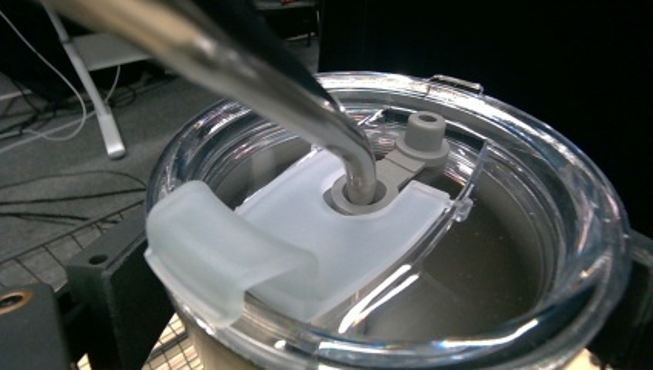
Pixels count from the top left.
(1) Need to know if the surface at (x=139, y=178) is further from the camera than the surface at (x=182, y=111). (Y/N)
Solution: N.
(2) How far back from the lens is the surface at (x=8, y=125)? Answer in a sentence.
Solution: Its depth is about 1.63 meters.
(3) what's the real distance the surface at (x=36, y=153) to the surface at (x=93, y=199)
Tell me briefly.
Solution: 0.48 meters or so.
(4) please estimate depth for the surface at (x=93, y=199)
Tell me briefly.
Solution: Approximately 1.29 meters.
